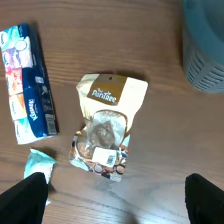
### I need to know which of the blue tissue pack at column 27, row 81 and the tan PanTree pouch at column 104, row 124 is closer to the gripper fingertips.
When the blue tissue pack at column 27, row 81 and the tan PanTree pouch at column 104, row 124 are compared by distance to the fingertips, the closer is the tan PanTree pouch.

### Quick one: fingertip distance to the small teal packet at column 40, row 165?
Straight-line range from the fingertips to the small teal packet at column 40, row 165: 373 mm.

